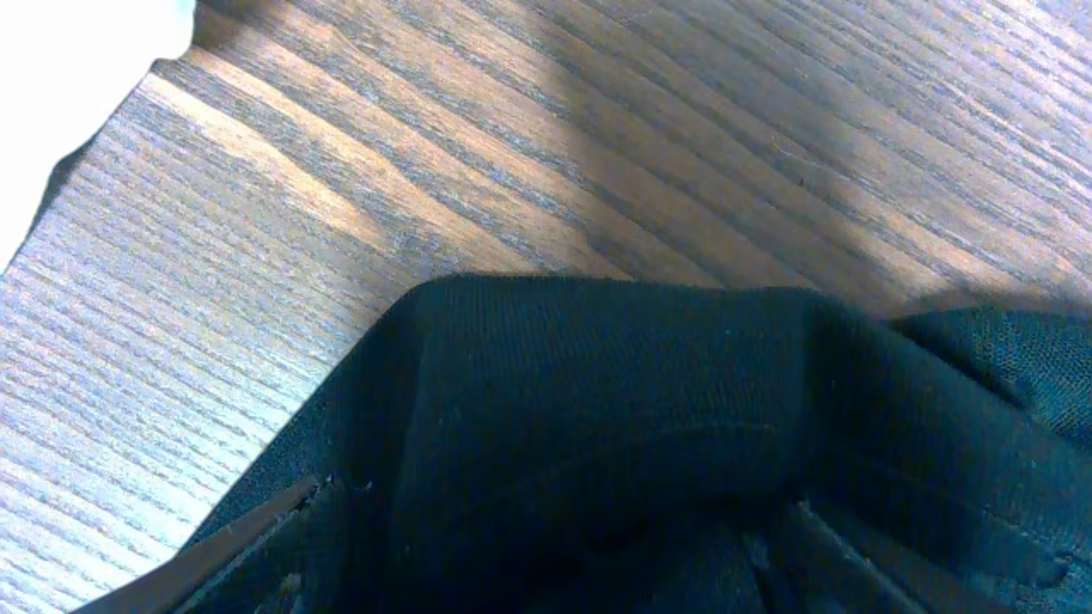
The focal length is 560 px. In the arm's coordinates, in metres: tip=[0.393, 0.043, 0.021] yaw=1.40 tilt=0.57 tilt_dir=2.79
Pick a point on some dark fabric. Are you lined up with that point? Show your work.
Dark fabric: at (570, 428)
Spot straight below the gripper: (539, 490)
Error right in the image ≈ 0.005 m
Error up in the image ≈ 0.011 m
Image right, in the arm's axes = (cos(yaw), sin(yaw)) = (cos(1.40), sin(1.40)) = (0.170, 0.985)
Image up, in the arm's axes = (-sin(yaw), cos(yaw)) = (-0.985, 0.170)
Move = error right × image right + error up × image up = 0.005 × (0.170, 0.985) + 0.011 × (-0.985, 0.170) = (-0.010, 0.007) m
Target = tip + move = (0.393, 0.043) + (-0.010, 0.007) = (0.383, 0.050) m
Distance to move = √((-0.010)² + 0.007²) = 0.012 m
Lined up (within 0.02 m)? 0.012 < 0.02, so yes
